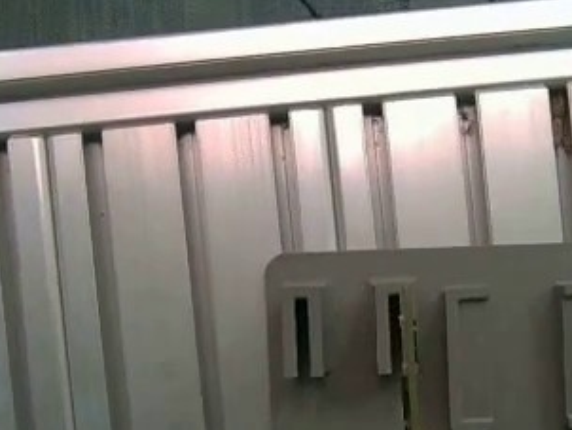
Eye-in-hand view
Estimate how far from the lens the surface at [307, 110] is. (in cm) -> about 32.7 centimetres
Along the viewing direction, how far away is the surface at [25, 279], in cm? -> about 33.0 centimetres
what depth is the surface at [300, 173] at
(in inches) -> about 12.8 inches
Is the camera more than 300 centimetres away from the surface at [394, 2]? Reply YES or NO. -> NO
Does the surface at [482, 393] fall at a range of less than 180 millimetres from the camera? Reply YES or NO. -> NO
